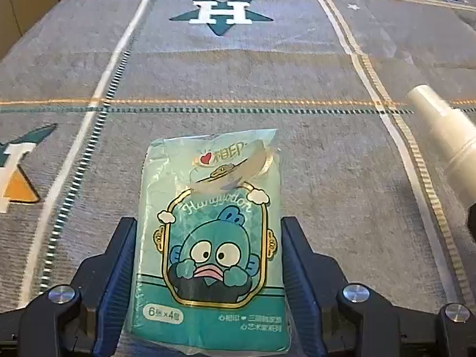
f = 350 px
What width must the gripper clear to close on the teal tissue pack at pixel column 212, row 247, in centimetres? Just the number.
4.6
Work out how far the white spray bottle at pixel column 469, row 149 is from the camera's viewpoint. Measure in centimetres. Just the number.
11.4
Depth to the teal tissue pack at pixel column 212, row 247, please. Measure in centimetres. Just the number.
10.6
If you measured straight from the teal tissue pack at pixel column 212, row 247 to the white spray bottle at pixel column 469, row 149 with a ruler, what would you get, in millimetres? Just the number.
109
